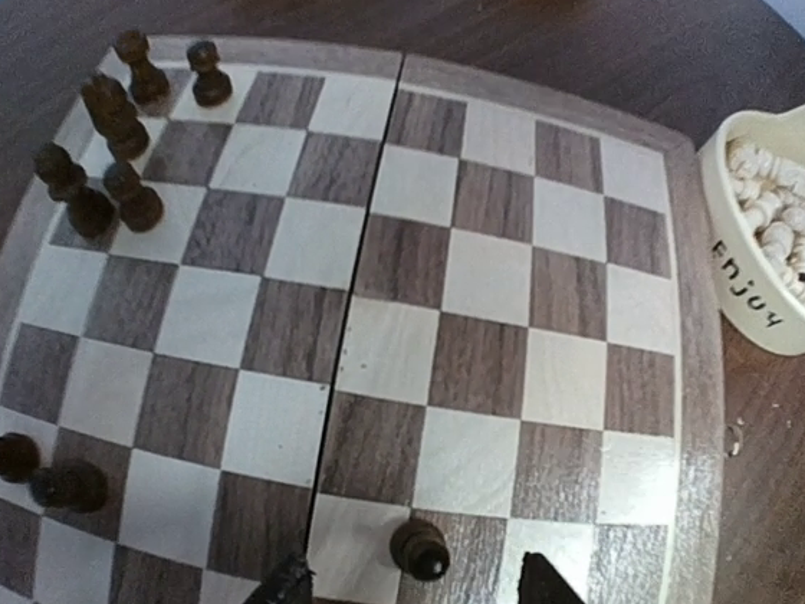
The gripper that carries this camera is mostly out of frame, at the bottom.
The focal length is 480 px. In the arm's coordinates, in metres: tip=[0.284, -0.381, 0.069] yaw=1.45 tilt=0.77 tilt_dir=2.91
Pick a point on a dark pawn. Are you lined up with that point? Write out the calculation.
Dark pawn: at (214, 85)
Where the gripper would land, going straight down: (409, 566)
Gap right in the picture ≈ -0.078 m
Gap up in the picture ≈ 0.160 m
Picture right, in the arm's axes = (cos(yaw), sin(yaw)) = (cos(1.45), sin(1.45)) = (0.121, 0.993)
Picture up, in the arm's axes = (-sin(yaw), cos(yaw)) = (-0.993, 0.121)
Move = gap right × picture right + gap up × picture up = -0.078 × (0.121, 0.993) + 0.160 × (-0.993, 0.121) = (-0.168, -0.058) m
Goal = tip + move = (0.284, -0.381) + (-0.168, -0.058) = (0.116, -0.439) m
Length of the move = √((-0.168)² + (-0.058)²) = 0.178 m
Lined up (within 0.02 m)? 0.178 ≥ 0.02, so no
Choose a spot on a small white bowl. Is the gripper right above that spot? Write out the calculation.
Small white bowl: at (758, 304)
Where the gripper would land, going straight down: (409, 566)
Gap right in the picture ≈ 0.156 m
Gap up in the picture ≈ 0.089 m
Picture right, in the arm's axes = (cos(yaw), sin(yaw)) = (cos(1.45), sin(1.45)) = (0.121, 0.993)
Picture up, in the arm's axes = (-sin(yaw), cos(yaw)) = (-0.993, 0.121)
Move = gap right × picture right + gap up × picture up = 0.156 × (0.121, 0.993) + 0.089 × (-0.993, 0.121) = (-0.070, 0.166) m
Goal = tip + move = (0.284, -0.381) + (-0.070, 0.166) = (0.214, -0.215) m
Length of the move = √((-0.070)² + 0.166²) = 0.180 m
Lined up (within 0.02 m)? 0.180 ≥ 0.02, so no
